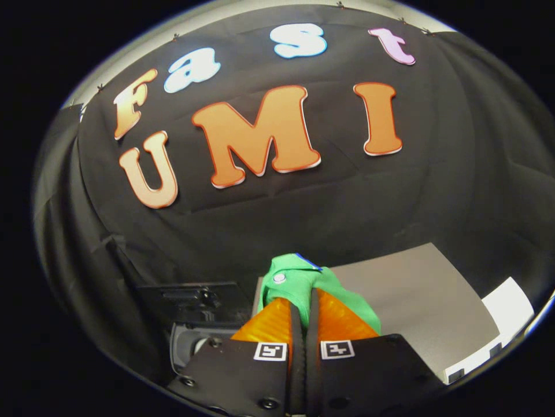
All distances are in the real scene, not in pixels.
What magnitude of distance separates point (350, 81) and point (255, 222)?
666 millimetres

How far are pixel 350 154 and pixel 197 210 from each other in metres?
0.594

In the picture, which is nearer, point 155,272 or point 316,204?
point 316,204

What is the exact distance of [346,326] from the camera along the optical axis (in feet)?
0.256

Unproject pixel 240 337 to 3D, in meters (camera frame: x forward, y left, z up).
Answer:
(0.073, 0.023, -0.077)

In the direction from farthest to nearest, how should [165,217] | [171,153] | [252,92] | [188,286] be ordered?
[188,286] > [165,217] > [171,153] > [252,92]

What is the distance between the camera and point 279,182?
611mm

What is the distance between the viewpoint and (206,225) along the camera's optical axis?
699mm

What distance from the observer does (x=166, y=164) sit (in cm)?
59.0

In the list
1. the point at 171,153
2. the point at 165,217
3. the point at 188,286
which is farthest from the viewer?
the point at 188,286

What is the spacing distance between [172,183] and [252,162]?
0.330m

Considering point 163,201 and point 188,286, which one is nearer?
point 163,201

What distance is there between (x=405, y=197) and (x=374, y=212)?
0.487 feet

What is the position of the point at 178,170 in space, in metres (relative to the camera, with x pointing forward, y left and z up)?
(0.601, 0.367, 0.157)

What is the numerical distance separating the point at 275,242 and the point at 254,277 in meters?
0.255

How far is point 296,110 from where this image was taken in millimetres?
496

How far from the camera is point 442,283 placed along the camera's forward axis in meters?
0.334

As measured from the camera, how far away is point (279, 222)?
0.677 m

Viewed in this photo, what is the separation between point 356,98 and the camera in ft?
1.510

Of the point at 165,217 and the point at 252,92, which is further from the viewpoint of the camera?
the point at 165,217

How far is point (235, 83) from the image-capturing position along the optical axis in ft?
1.503

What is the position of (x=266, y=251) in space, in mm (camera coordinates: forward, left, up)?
(740, 49, -199)

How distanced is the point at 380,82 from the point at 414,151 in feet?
1.060
